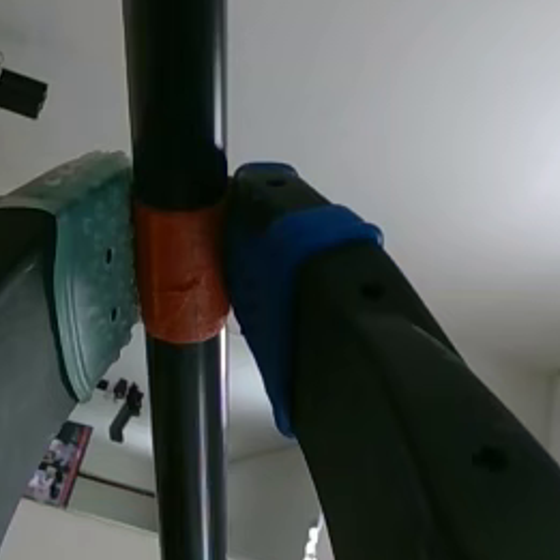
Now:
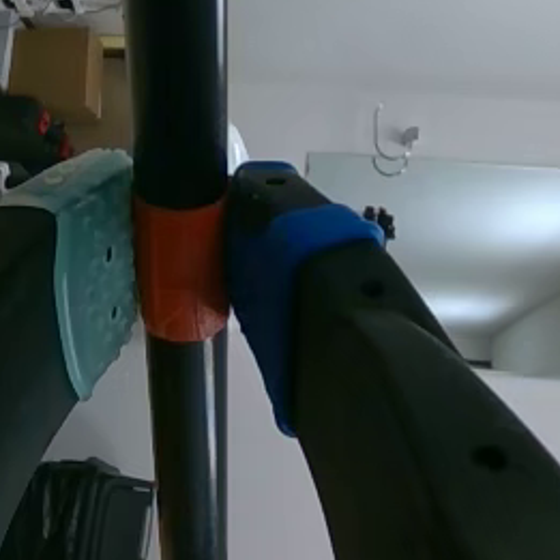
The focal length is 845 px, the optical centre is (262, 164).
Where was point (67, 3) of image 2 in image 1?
out of view
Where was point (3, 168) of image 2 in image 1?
out of view
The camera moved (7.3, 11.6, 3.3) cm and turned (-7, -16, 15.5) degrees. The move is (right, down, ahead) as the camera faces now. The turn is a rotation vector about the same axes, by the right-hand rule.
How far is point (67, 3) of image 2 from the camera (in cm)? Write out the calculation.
In image 1: out of view, so can't triangulate
Depth ≈ 195.6 cm
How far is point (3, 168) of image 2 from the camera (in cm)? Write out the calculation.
In image 1: out of view, so can't triangulate
Depth ≈ 158.9 cm
